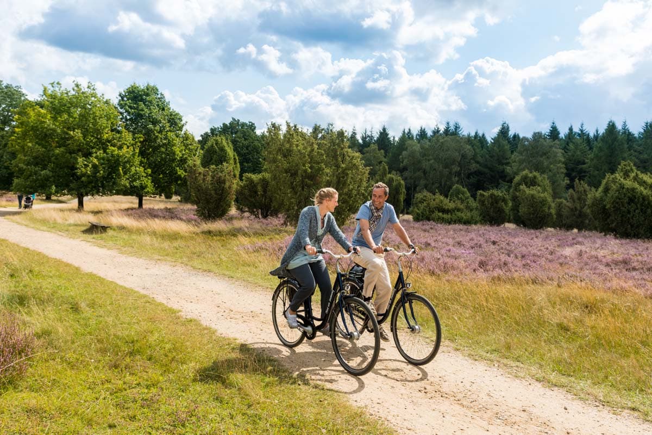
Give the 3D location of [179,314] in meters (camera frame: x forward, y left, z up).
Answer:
(7.90, 2.78, -1.83)

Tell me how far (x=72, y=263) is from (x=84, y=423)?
10.1m

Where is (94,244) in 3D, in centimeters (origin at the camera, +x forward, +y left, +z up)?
(1678, 930, -108)

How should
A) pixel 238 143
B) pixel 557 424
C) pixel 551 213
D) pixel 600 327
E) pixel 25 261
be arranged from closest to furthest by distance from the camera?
pixel 557 424 < pixel 600 327 < pixel 25 261 < pixel 551 213 < pixel 238 143

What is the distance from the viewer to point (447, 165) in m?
71.6

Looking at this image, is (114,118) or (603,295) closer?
(603,295)

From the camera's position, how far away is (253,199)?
93.6 ft

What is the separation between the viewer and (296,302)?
19.1 ft

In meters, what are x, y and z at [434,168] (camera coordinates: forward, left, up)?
(71.69, -18.68, 8.34)

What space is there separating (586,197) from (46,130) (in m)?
42.4

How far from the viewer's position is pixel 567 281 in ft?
36.2

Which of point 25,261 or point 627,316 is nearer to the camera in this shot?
point 627,316

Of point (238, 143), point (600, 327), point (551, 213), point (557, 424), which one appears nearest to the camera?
point (557, 424)

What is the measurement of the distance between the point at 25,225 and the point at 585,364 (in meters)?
25.5

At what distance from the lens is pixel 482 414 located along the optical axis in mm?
4578

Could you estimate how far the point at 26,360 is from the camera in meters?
4.96

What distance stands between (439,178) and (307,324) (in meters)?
68.9

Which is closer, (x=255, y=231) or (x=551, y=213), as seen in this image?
(x=255, y=231)

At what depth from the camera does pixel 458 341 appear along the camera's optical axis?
23.2ft

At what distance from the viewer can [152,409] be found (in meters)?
4.25

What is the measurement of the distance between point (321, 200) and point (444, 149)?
69965 millimetres

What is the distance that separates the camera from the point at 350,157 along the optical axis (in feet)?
75.3

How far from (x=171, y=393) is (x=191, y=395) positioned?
0.71ft
